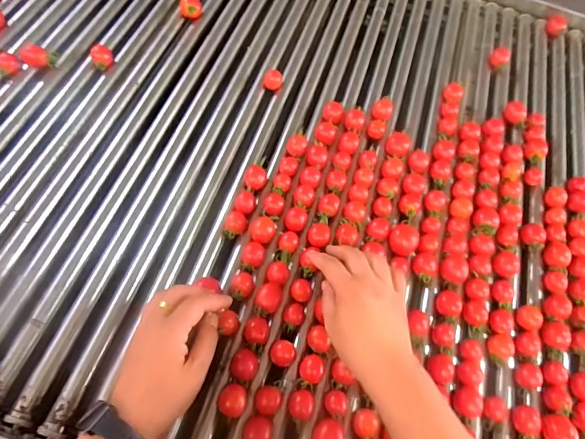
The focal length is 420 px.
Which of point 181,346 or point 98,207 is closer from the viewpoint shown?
point 181,346

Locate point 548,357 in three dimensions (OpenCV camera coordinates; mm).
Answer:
(276, 148, 452)

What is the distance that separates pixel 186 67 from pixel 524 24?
0.585m

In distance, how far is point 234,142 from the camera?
21.39 inches

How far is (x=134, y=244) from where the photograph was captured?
1.513 ft

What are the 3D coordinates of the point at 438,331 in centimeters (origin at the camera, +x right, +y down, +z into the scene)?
(15.6, 12.0, 45.0)

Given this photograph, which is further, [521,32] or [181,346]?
[521,32]

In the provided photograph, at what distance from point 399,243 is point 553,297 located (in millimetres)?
190

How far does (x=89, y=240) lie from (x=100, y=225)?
0.066 ft

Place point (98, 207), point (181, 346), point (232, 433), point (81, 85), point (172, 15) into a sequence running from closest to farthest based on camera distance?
1. point (181, 346)
2. point (232, 433)
3. point (98, 207)
4. point (81, 85)
5. point (172, 15)

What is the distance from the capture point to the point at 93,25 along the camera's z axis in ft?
1.926

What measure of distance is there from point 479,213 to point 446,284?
4.23 inches

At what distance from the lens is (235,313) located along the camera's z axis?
438 mm

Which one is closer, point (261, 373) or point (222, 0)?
point (261, 373)

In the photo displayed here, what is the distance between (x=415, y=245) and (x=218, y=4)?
1.536 ft

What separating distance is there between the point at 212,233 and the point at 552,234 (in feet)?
1.372

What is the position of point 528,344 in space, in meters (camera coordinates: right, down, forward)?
(0.254, 0.134, 0.453)

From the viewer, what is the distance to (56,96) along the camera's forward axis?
0.531 meters

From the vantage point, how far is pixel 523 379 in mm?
438

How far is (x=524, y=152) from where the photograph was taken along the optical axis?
0.582m

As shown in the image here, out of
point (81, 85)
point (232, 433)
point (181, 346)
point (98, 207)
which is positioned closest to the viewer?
point (181, 346)

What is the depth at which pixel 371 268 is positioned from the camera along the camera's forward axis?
405 millimetres

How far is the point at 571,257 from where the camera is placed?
19.77 inches
